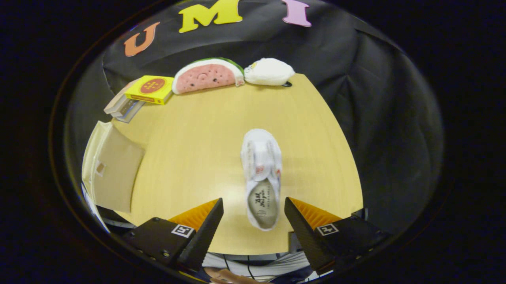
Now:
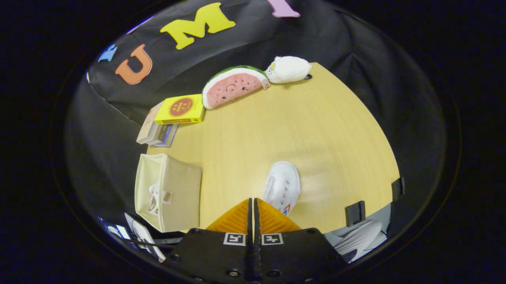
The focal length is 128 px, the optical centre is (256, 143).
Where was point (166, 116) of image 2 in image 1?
[136, 91]
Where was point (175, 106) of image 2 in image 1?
[148, 84]
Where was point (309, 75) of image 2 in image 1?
[288, 83]
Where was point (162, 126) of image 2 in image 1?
[129, 100]
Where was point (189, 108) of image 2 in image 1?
[158, 88]
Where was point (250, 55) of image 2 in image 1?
[240, 53]
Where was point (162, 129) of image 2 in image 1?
[127, 104]
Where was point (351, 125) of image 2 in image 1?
[317, 139]
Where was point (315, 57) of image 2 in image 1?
[305, 70]
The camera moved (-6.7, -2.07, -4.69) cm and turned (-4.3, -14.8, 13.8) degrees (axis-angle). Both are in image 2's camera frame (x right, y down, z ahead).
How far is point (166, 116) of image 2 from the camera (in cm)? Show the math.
Match in image 1: (136, 91)
Lens distortion: too large to triangulate
Depth ≈ 49.8 cm
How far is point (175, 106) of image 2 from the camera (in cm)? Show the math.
Match in image 1: (148, 84)
Lens distortion: too large to triangulate
Depth ≈ 52.7 cm
